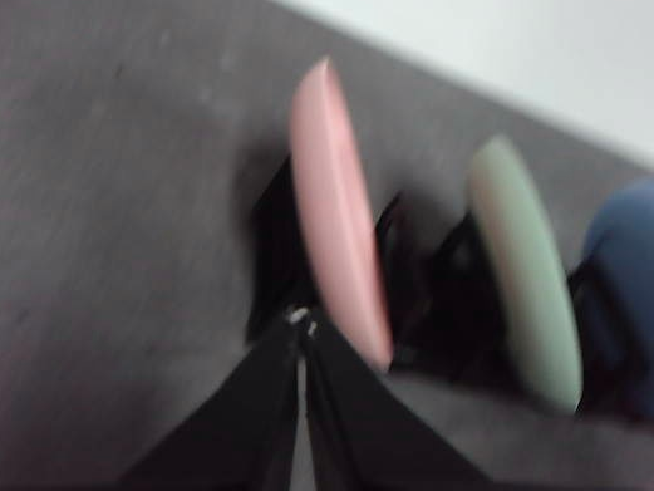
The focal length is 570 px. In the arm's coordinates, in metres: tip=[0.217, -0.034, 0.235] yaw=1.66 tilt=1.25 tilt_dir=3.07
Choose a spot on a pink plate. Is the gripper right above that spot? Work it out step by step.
Pink plate: at (337, 215)
Going straight down, the gripper lands: below the image
Offset right in the image ≈ 0.056 m
Offset up in the image ≈ 0.133 m
Image right, in the arm's axes = (cos(yaw), sin(yaw)) = (cos(1.66), sin(1.66)) = (-0.089, 0.996)
Image up, in the arm's axes = (-sin(yaw), cos(yaw)) = (-0.996, -0.089)
Move = offset right × image right + offset up × image up = 0.056 × (-0.089, 0.996) + 0.133 × (-0.996, -0.089) = (-0.137, 0.044) m
Goal = tip + move = (0.217, -0.034) + (-0.137, 0.044) = (0.080, 0.010) m
Distance to move = √((-0.137)² + 0.044²) = 0.144 m
Lined up (within 0.02 m)? 0.144 ≥ 0.02, so no
